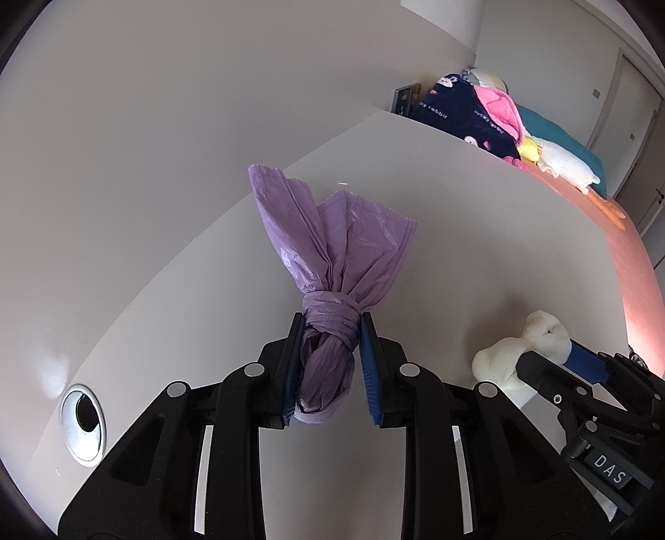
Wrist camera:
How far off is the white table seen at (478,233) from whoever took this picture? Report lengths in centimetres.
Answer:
about 22.3 centimetres
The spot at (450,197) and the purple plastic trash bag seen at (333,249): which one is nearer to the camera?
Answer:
the purple plastic trash bag seen at (333,249)
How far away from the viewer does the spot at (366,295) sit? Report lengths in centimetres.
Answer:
about 13.2 centimetres
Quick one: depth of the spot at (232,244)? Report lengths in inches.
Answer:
about 7.6 inches
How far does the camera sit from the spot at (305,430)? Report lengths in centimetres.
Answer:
about 11.9 centimetres
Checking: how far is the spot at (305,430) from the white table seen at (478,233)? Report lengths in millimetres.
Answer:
about 226 millimetres
